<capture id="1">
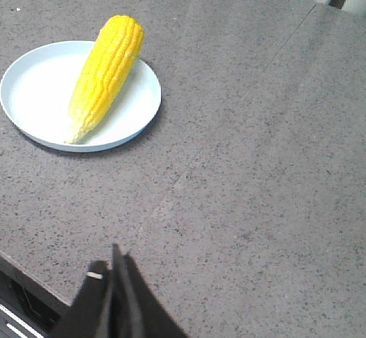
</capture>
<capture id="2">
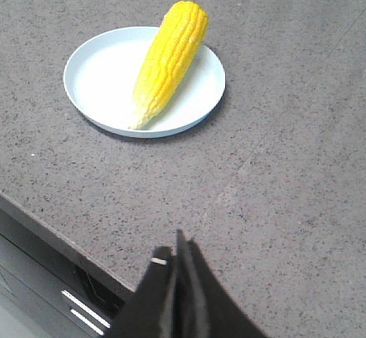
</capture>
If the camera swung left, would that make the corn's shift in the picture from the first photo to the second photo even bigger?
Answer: yes
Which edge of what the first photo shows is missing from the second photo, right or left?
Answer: right
